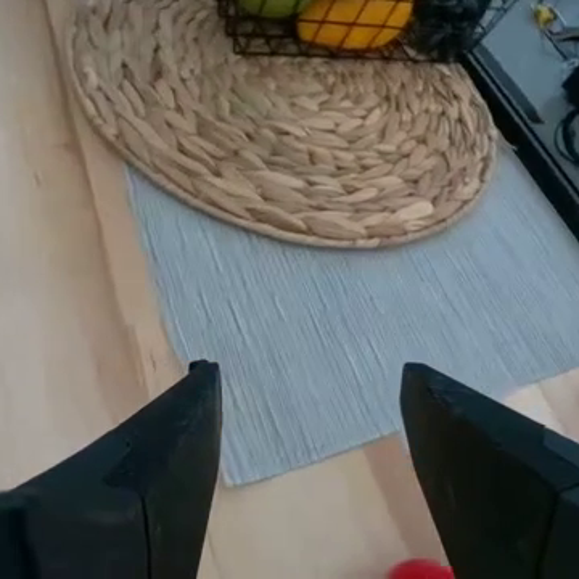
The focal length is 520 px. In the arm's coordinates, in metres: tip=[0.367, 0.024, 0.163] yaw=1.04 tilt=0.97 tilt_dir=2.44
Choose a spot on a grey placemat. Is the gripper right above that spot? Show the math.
Grey placemat: at (486, 303)
Going straight down, the gripper lands at: (203, 528)
Gap right in the image ≈ 0.194 m
Gap up in the image ≈ 0.161 m
Image right, in the arm's axes = (cos(yaw), sin(yaw)) = (cos(1.04), sin(1.04)) = (0.506, 0.862)
Image up, in the arm's axes = (-sin(yaw), cos(yaw)) = (-0.862, 0.506)
Move = gap right × image right + gap up × image up = 0.194 × (0.506, 0.862) + 0.161 × (-0.862, 0.506) = (-0.041, 0.249) m
New position = tip + move = (0.367, 0.024) + (-0.041, 0.249) = (0.326, 0.273) m
Length of the move = √((-0.041)² + 0.249²) = 0.252 m
Lined up (within 0.02 m)? 0.252 ≥ 0.02, so no
